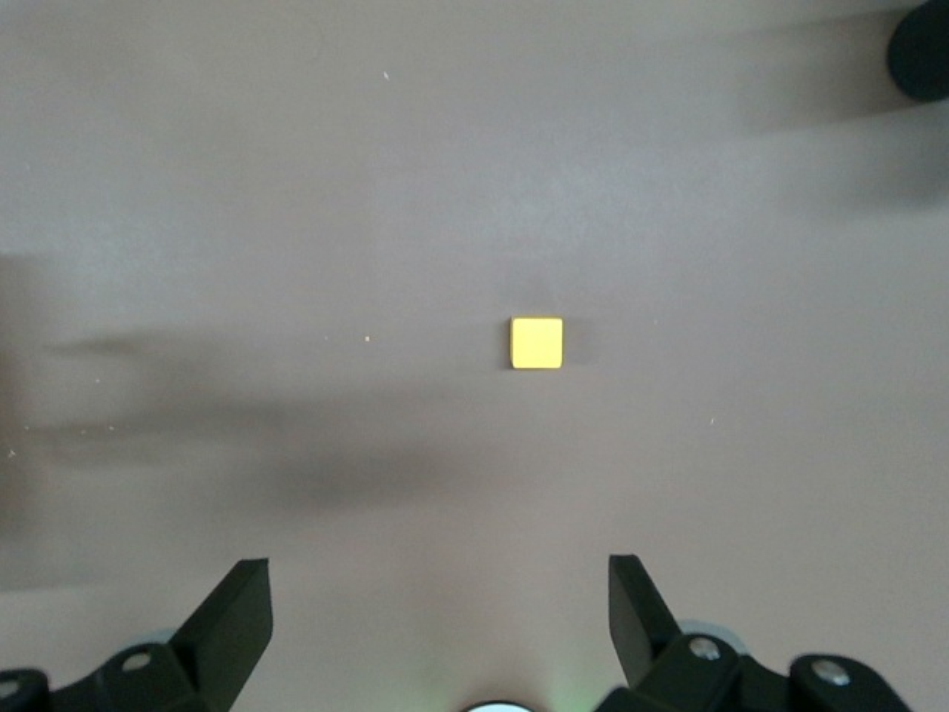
The off-center distance of the yellow block from the gripper centerline is 2.9 inches to the right.
Going by the hand-eye camera, the hand must shift toward the yellow block up.
To be level with the yellow block, the gripper must still advance 17.0 inches.
